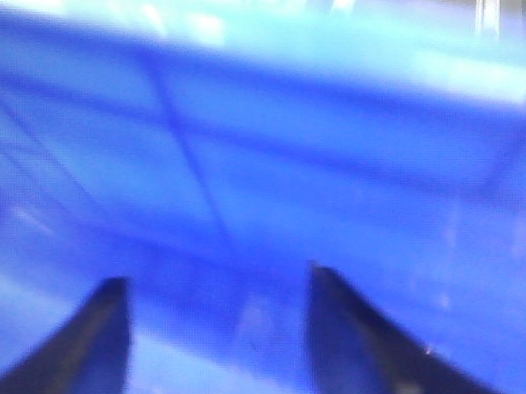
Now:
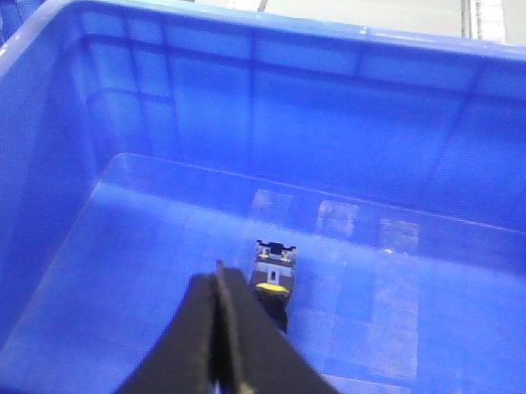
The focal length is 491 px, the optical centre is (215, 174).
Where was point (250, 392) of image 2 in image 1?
on the gripper
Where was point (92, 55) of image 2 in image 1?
out of view
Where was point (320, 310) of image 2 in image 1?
out of view
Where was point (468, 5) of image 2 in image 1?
out of view
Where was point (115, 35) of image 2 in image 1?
out of view
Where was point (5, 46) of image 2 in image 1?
out of view
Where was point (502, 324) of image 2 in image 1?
out of view
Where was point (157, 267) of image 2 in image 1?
out of view
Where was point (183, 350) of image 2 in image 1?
on the gripper
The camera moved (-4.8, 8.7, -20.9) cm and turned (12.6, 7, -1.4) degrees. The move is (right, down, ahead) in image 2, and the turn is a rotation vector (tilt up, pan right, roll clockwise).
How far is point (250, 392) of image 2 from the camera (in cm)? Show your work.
Same point in image 1: it moves with the camera, so can't triangulate
Estimated depth ≈ 6.9 cm
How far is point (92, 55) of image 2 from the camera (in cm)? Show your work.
Same point in image 1: out of view, so can't triangulate
Estimated depth ≈ 36.0 cm
